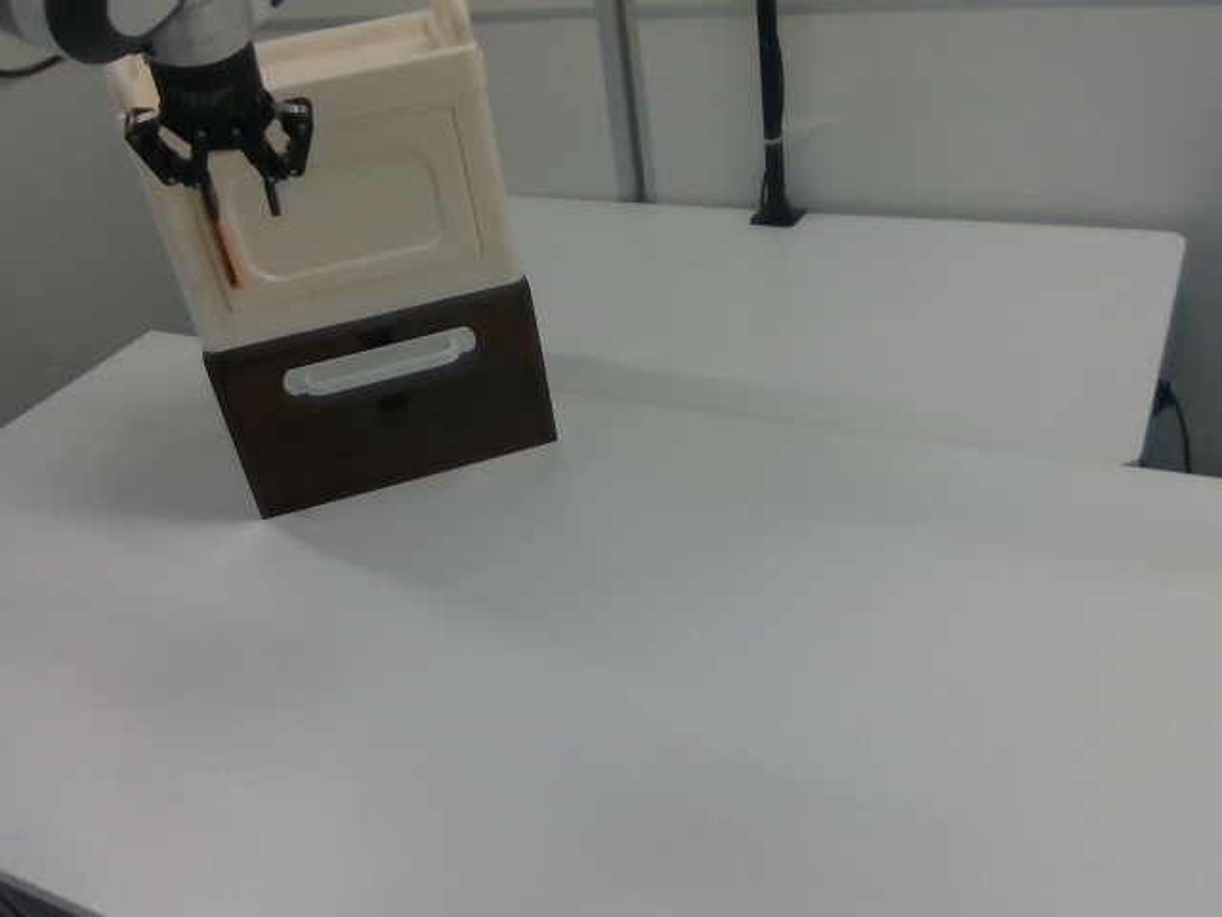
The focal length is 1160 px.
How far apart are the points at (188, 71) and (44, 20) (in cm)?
15.7
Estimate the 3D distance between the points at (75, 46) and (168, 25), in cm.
10.4
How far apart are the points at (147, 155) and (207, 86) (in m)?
0.106
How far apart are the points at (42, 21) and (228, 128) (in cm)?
22.7
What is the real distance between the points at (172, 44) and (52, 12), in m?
0.129
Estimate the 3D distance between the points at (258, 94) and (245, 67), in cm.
3.1
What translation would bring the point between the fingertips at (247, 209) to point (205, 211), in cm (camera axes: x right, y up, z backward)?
-3.0, -0.5, 1.6
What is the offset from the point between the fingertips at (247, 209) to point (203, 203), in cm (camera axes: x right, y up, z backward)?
-2.9, 0.0, 2.3
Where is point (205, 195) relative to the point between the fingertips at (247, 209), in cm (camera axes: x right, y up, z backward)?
-2.3, 0.3, 3.5
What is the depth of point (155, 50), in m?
0.787
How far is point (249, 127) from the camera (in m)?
0.886
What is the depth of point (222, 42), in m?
0.790
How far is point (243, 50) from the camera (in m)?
0.826
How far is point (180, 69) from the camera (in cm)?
81.2
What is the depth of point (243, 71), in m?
0.829
